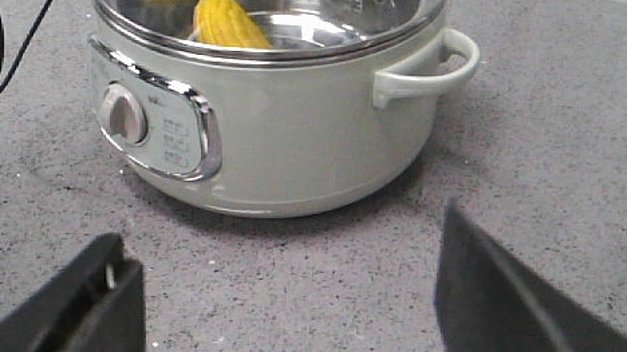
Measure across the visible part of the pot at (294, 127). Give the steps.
Real size ≈ 23.2 cm
Edges: (91, 65), (477, 63)
Apparent size = √((477 − 91)² + (65 − 63)²) = 386 px
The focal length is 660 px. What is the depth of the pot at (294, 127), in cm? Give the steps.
Depth = focal length × real size ÷ apparent size = 660 × 23.2 ÷ 386 = 39.7 cm
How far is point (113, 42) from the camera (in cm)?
39.4
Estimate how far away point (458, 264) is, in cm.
10.3
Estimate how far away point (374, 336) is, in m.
0.37
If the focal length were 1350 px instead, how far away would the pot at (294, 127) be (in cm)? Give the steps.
Depth = focal length × real size ÷ apparent size = 1350 × 23.2 ÷ 386 = 81.1 cm
